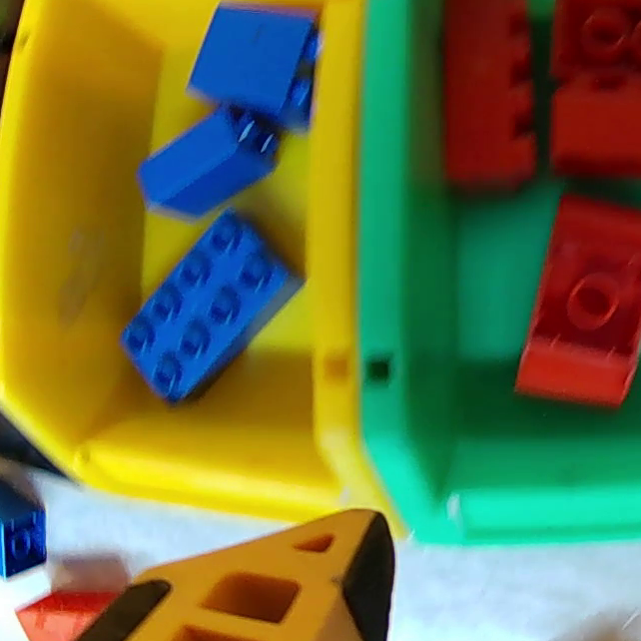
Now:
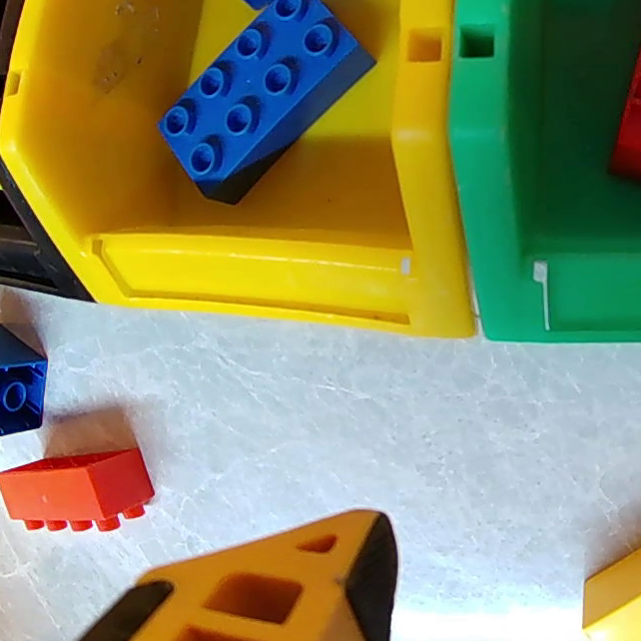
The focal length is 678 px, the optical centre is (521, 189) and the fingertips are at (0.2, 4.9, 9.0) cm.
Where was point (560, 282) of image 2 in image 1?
[471, 506]
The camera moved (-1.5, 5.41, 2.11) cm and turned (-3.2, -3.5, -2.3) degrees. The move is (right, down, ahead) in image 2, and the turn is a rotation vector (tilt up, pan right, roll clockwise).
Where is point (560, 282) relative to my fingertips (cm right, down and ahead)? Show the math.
Same point in image 1: (471, 506)
Lens distortion: too large to triangulate
Depth by eye ≈ 14.5 cm
Right of the camera = (x − centre x) × depth / focal length = (560 − 521) × 14.5 / 678 = 0.8 cm
Down from the camera = (y − centre y) × depth / focal length = (282 − 189) × 14.5 / 678 = 2.0 cm
From the fingertips = (right, down, depth) − fingertips = (0.8, 2.0, 14.5) − (0.2, 4.9, 9.0) = (0.6, -2.9, 5.5) cm
Between the fingers? no
